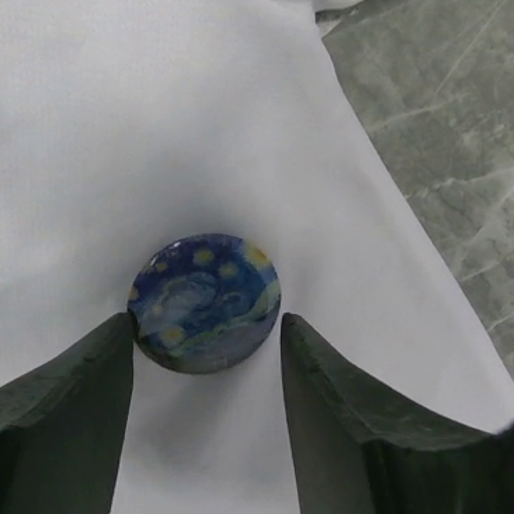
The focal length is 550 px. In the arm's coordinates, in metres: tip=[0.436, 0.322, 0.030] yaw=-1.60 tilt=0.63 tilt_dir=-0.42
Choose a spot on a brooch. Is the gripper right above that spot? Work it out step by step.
Brooch: at (204, 299)
Going straight down, the gripper lands at: (203, 323)
Gap right in the image ≈ 0.001 m
Gap up in the image ≈ 0.008 m
Image right, in the arm's axes = (cos(yaw), sin(yaw)) = (cos(-1.60), sin(-1.60)) = (-0.029, -1.000)
Image up, in the arm's axes = (-sin(yaw), cos(yaw)) = (1.000, -0.029)
Move = gap right · image right + gap up · image up = 0.001 · (-0.029, -1.000) + 0.008 · (1.000, -0.029) = (0.008, -0.001) m
Goal = tip + move = (0.436, 0.322) + (0.008, -0.001) = (0.444, 0.321) m
Distance to move = √(0.008² + (-0.001)²) = 0.008 m
Lined up (within 0.02 m)? 0.008 < 0.02, so yes
